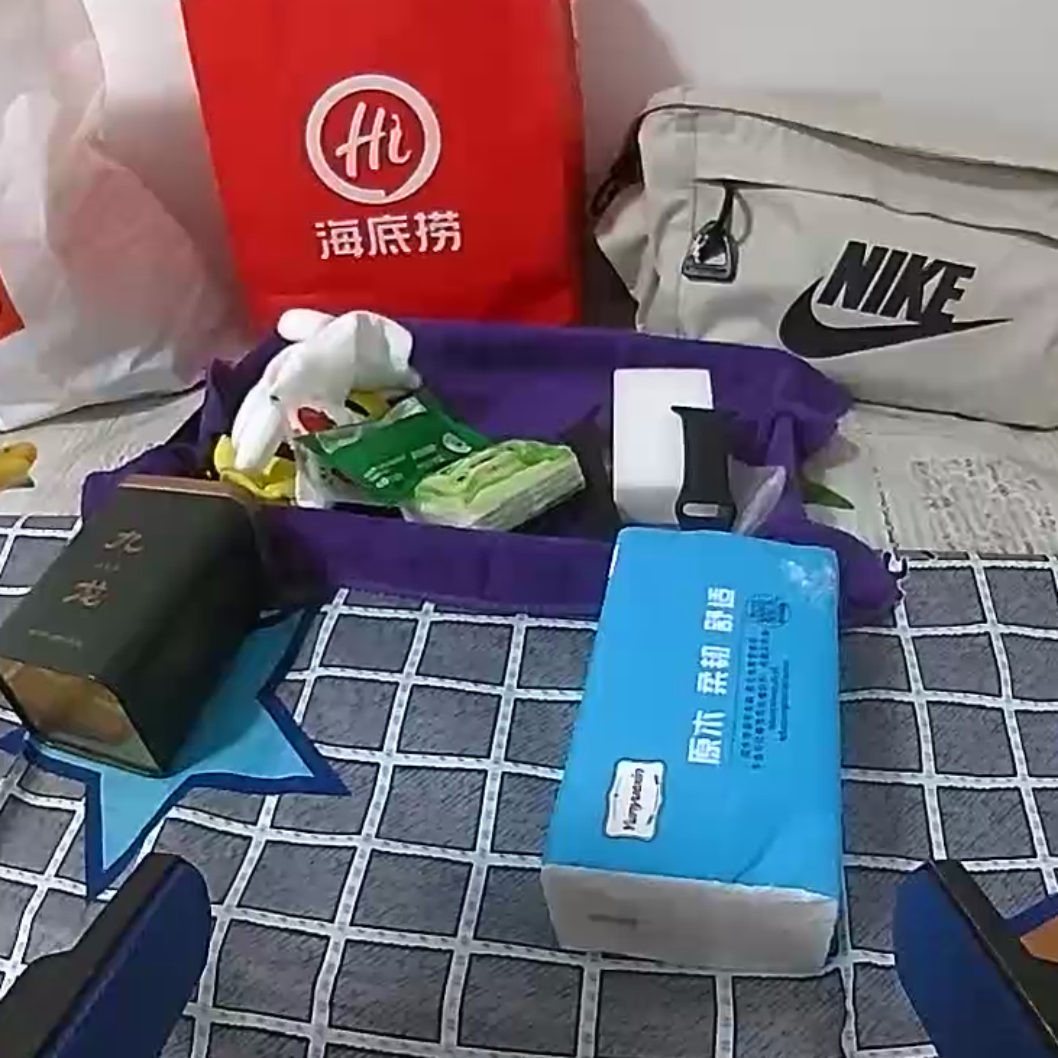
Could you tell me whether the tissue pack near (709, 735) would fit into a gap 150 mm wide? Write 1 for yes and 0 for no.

1

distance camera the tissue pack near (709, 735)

The camera is 273 mm from the tissue pack near (709, 735).

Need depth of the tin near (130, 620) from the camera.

Estimated at 322 mm.

